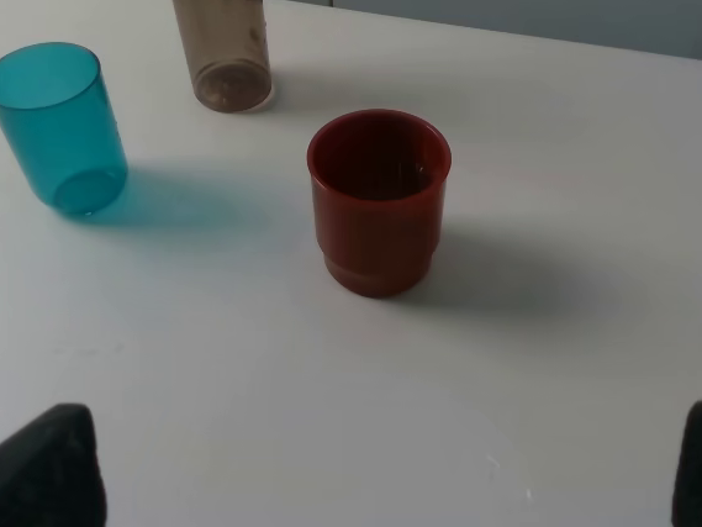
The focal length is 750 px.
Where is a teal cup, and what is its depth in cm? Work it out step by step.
Position in the image: (57, 126)
Endpoints: (26, 47), (105, 206)
Apparent span = √((105 - 26)² + (206 - 47)²) = 178 px
Physical span ≈ 11.1 cm
Distance = focal length × physical span / apparent span = 750 × 11.1 / 178 = 46.8 cm
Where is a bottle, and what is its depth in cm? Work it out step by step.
Position in the image: (218, 24)
Endpoints: (179, 26), (263, 17)
Apparent span = √((263 - 179)² + (26 - 17)²) = 84 px
Physical span ≈ 6.1 cm
Distance = focal length × physical span / apparent span = 750 × 6.1 / 84 = 54.5 cm
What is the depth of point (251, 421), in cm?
40.7
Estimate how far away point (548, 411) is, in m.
0.41
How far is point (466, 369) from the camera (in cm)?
43.0
